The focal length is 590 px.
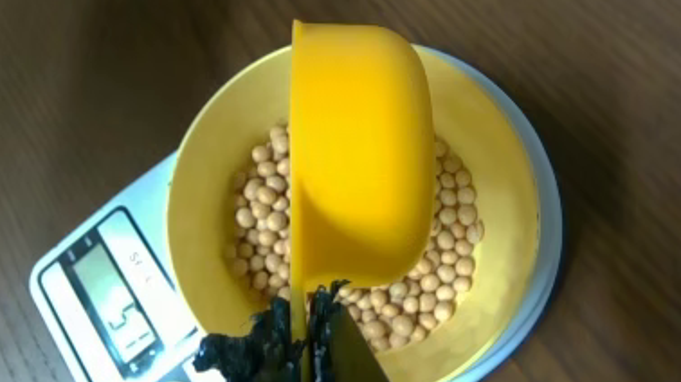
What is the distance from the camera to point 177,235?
196 mm

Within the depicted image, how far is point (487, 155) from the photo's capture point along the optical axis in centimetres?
20.5

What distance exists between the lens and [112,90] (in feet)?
0.989

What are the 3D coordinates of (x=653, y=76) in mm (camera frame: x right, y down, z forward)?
(142, -53, 277)

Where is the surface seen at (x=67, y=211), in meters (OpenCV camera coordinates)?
(-0.139, 0.011, 0.287)

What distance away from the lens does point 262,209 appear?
223 mm

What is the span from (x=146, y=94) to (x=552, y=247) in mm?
207

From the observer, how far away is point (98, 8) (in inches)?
12.41

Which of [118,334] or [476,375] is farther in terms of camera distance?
[118,334]

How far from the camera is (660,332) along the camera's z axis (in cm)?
25.2

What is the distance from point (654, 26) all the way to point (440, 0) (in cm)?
10.0

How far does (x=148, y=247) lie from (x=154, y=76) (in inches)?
3.87

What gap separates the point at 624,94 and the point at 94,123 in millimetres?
261

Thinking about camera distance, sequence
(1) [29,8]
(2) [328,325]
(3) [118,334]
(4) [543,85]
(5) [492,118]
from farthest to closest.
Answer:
1. (1) [29,8]
2. (4) [543,85]
3. (3) [118,334]
4. (5) [492,118]
5. (2) [328,325]

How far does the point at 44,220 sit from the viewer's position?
0.287 meters

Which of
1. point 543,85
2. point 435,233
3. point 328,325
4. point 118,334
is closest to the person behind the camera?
point 328,325

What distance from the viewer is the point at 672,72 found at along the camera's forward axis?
0.277 m

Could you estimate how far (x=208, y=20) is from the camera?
30.7 centimetres

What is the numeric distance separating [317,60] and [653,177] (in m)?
0.204

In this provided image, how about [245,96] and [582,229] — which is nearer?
[245,96]

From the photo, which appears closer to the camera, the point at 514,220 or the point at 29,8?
the point at 514,220

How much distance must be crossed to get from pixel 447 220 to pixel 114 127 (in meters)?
0.180

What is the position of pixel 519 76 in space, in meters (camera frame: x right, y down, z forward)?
(0.084, -0.055, 0.283)
